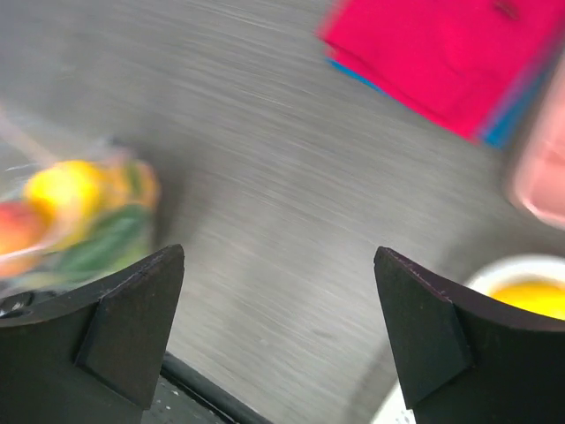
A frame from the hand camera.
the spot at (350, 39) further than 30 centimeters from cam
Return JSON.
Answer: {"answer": true}
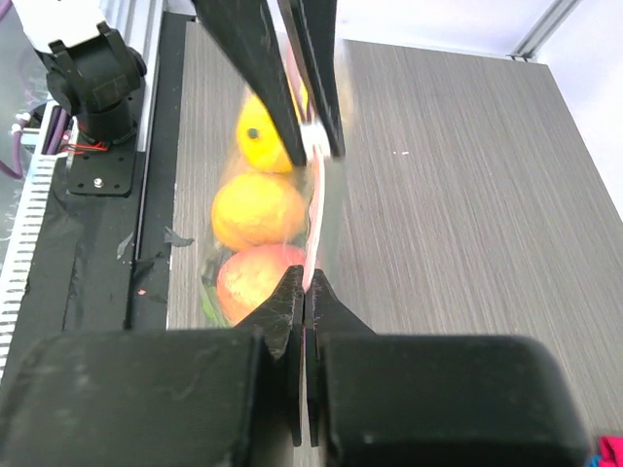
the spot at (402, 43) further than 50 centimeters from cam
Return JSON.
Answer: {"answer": true}
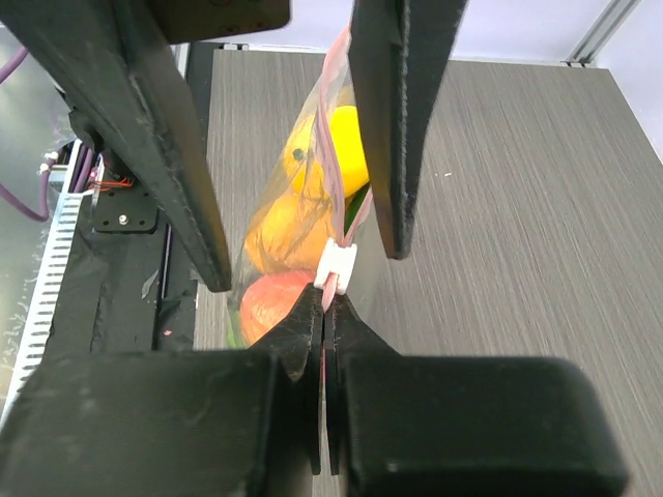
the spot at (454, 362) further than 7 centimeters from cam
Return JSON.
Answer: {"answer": false}
